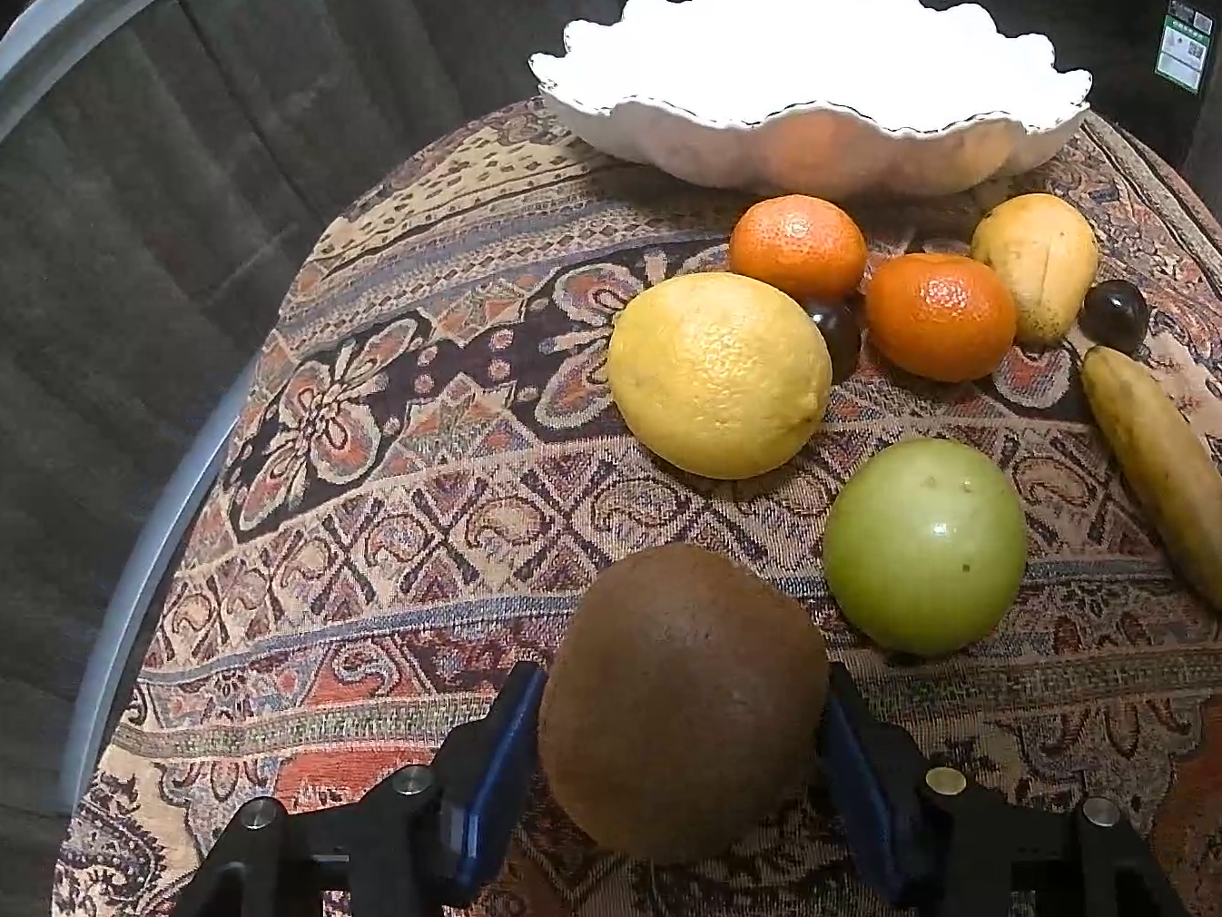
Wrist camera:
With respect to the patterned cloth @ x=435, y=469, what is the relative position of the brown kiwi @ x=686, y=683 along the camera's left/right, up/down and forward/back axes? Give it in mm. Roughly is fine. right: 84 millimeters; down: 46 millimeters; back: 88 millimeters
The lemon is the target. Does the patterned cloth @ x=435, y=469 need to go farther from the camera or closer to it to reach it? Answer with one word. closer
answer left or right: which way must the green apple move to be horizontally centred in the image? left
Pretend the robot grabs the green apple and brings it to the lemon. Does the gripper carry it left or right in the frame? left
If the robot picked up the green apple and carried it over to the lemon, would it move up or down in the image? up
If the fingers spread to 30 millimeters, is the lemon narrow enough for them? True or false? false
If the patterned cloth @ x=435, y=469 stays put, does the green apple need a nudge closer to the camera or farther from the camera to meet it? farther
